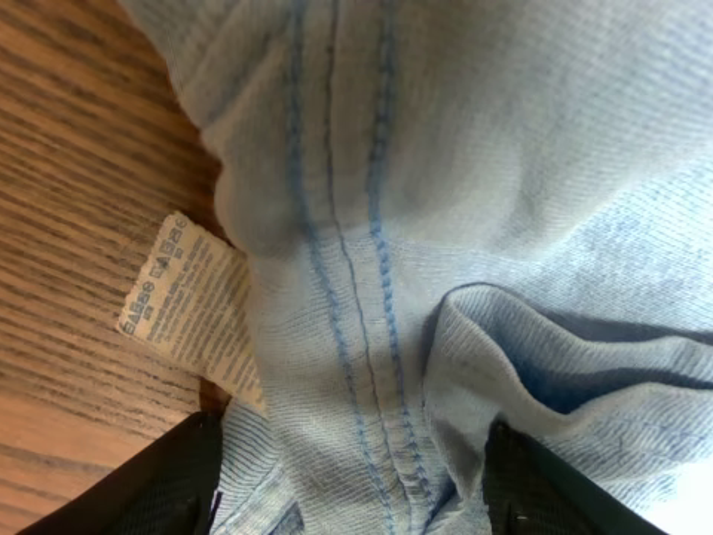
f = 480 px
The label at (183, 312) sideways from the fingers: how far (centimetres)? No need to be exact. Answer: 3 left
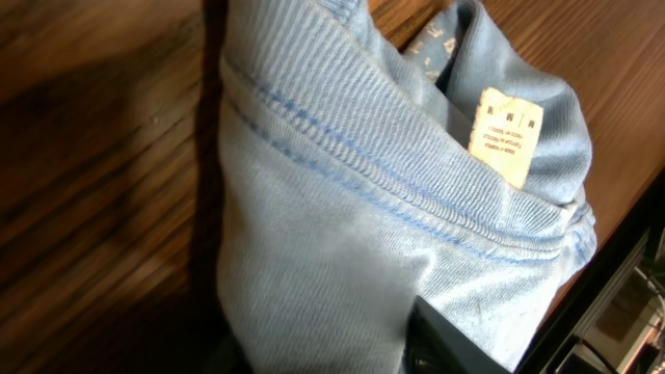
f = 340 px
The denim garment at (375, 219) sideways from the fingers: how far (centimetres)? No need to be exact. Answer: 1 right
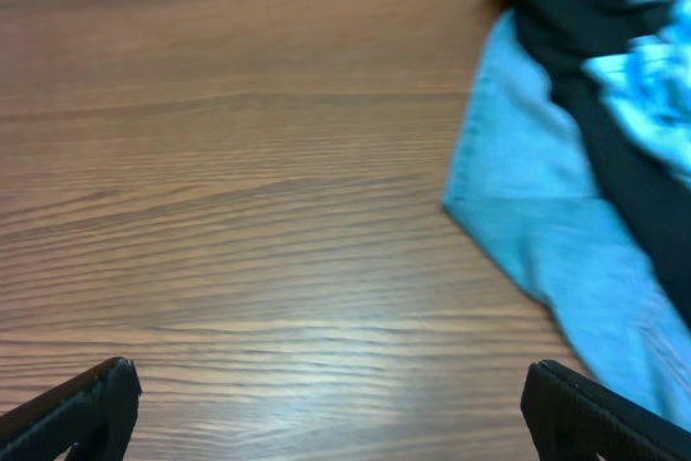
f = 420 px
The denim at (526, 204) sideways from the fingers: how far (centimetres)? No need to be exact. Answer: 15 right
